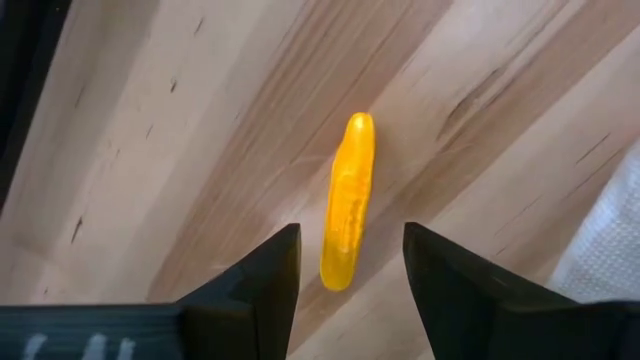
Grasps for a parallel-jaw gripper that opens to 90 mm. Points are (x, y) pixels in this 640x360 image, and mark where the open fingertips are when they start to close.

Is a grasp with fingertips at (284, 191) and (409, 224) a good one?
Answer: Yes

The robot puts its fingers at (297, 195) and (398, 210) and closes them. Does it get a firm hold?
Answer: Yes

